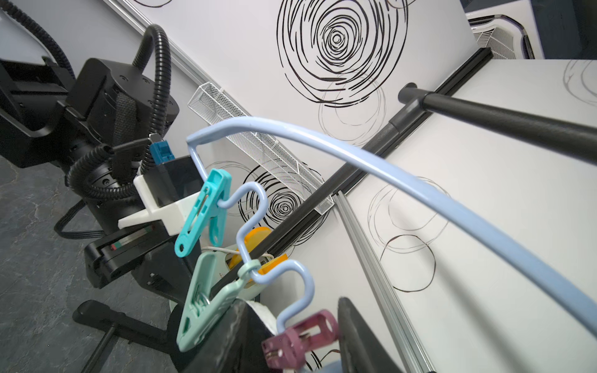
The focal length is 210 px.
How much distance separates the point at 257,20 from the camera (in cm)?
48.3

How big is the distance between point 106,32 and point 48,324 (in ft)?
1.803

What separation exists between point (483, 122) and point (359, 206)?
1.605 ft

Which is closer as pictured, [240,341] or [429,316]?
[240,341]

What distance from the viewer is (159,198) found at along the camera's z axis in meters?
0.144

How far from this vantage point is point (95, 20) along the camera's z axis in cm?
45.4

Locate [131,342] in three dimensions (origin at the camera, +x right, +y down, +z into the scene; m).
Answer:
(-0.314, 0.284, 0.405)

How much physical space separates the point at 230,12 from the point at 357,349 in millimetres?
601

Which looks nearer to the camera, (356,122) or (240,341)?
(240,341)

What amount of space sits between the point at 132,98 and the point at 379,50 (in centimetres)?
57.3

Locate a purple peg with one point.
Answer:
[299, 342]

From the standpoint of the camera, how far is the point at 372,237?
54.5cm

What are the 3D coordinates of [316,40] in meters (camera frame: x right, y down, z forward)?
(0.059, -0.333, 0.514)

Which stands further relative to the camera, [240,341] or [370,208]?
[370,208]

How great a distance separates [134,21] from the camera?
17.57 inches

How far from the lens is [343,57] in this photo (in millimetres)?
538

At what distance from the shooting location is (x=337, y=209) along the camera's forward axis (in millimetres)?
708

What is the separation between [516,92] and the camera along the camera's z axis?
1.480ft
